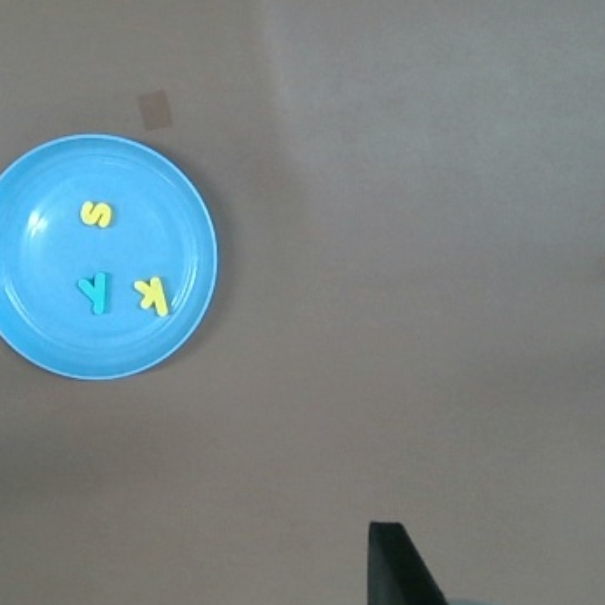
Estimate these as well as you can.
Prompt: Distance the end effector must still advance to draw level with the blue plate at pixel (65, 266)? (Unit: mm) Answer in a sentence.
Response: In the pointing direction, the distance still to close between the jaws and the blue plate at pixel (65, 266) is 405 mm.

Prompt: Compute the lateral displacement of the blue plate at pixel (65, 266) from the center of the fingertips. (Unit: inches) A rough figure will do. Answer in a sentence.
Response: The arm's lateral step to align the jaws with the blue plate at pixel (65, 266) is 4 in left.

